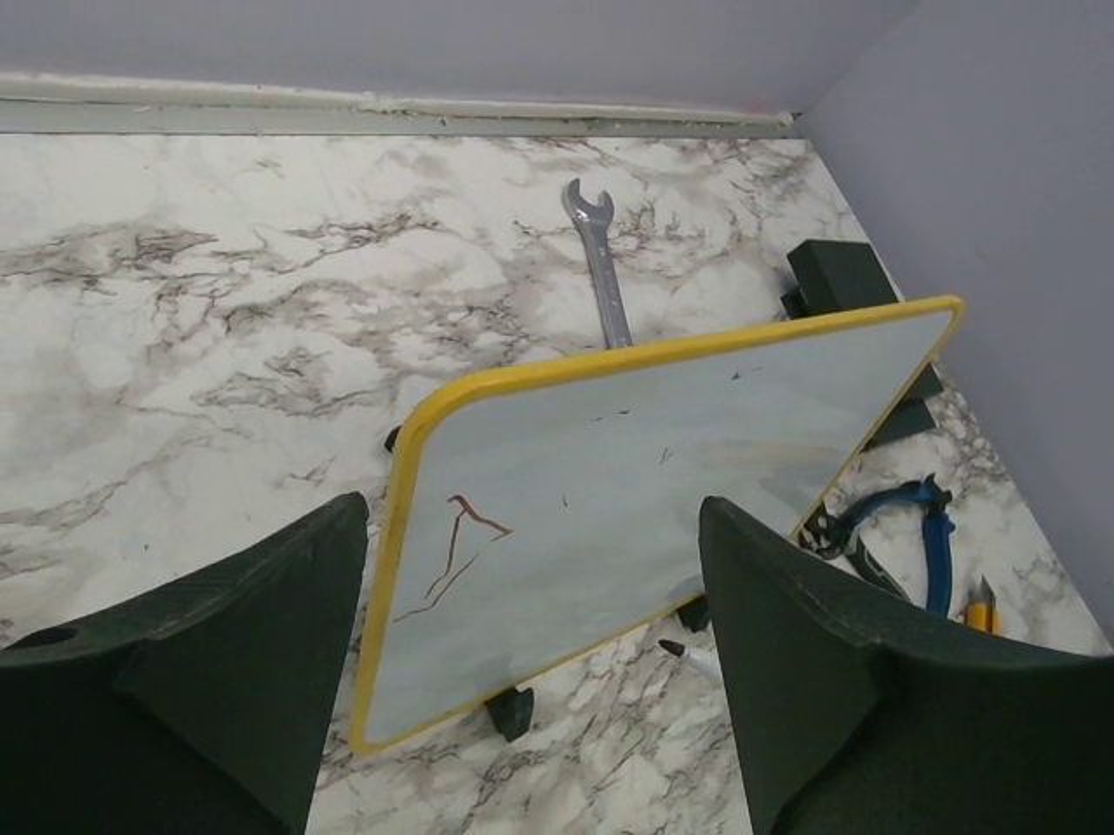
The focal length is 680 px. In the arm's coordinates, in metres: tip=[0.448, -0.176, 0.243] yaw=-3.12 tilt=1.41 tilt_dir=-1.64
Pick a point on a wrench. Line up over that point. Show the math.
Wrench: at (589, 218)
Spot straight below the gripper: (398, 614)
Gap right in the picture ≈ 0.139 m
Gap up in the picture ≈ 0.344 m
Picture right, in the arm's axes = (cos(yaw), sin(yaw)) = (cos(-3.12), sin(-3.12)) = (-1.000, -0.022)
Picture up, in the arm's axes = (-sin(yaw), cos(yaw)) = (0.022, -1.000)
Move = gap right × picture right + gap up × picture up = 0.139 × (-1.000, -0.022) + 0.344 × (0.022, -1.000) = (-0.131, -0.347) m
New position = tip + move = (0.448, -0.176) + (-0.131, -0.347) = (0.317, -0.523) m
Distance to move = √((-0.131)² + (-0.347)²) = 0.371 m
Lined up before moving (within 0.02 m)? 0.371 ≥ 0.02, so no
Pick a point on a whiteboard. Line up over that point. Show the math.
Whiteboard: at (550, 482)
Spot straight below the gripper: (398, 614)
Gap right in the picture ≈ 0.035 m
Gap up in the picture ≈ 0.038 m
Picture right, in the arm's axes = (cos(yaw), sin(yaw)) = (cos(-3.12), sin(-3.12)) = (-1.000, -0.022)
Picture up, in the arm's axes = (-sin(yaw), cos(yaw)) = (0.022, -1.000)
Move = gap right × picture right + gap up × picture up = 0.035 × (-1.000, -0.022) + 0.038 × (0.022, -1.000) = (-0.034, -0.039) m
New position = tip + move = (0.448, -0.176) + (-0.034, -0.039) = (0.414, -0.215) m
Distance to move = √((-0.034)² + (-0.039)²) = 0.052 m
Lined up before moving (within 0.02 m)? 0.052 ≥ 0.02, so no
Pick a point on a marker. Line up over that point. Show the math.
Marker: at (698, 660)
Spot straight below the gripper: (398, 614)
Gap right in the picture ≈ 0.225 m
Gap up in the picture ≈ 0.025 m (as if seen from straight overhead; perspective puts the point's pixel below the landing spot)
Picture right, in the arm's axes = (cos(yaw), sin(yaw)) = (cos(-3.12), sin(-3.12)) = (-1.000, -0.022)
Picture up, in the arm's axes = (-sin(yaw), cos(yaw)) = (0.022, -1.000)
Move = gap right × picture right + gap up × picture up = 0.225 × (-1.000, -0.022) + 0.025 × (0.022, -1.000) = (-0.224, -0.030) m
New position = tip + move = (0.448, -0.176) + (-0.224, -0.030) = (0.224, -0.206) m
Distance to move = √((-0.224)² + (-0.030)²) = 0.226 m
Lined up before moving (within 0.02 m)? 0.226 ≥ 0.02, so no
